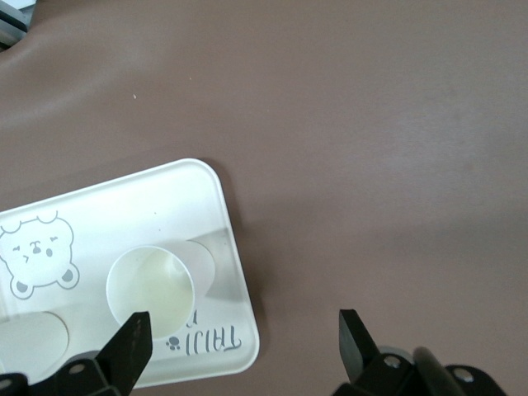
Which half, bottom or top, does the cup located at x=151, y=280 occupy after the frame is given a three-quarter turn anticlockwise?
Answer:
Top
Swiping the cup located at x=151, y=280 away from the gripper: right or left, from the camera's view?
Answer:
Left
